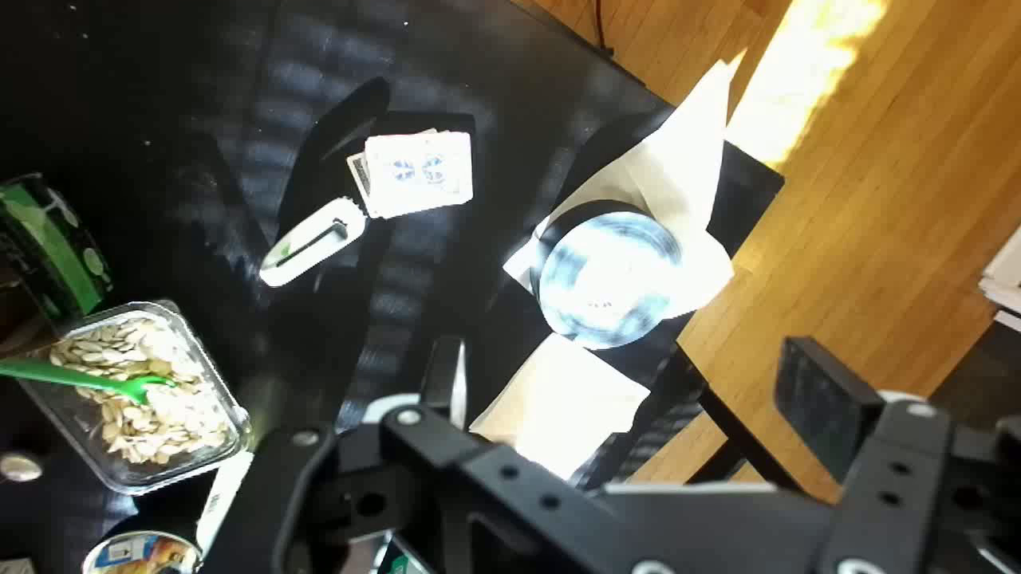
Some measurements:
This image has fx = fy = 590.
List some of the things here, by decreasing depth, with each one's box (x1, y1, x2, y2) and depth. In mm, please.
1. green plastic spoon: [0, 358, 175, 405], 544 mm
2. clear plastic container: [19, 301, 250, 495], 538 mm
3. green black package: [0, 174, 112, 332], 463 mm

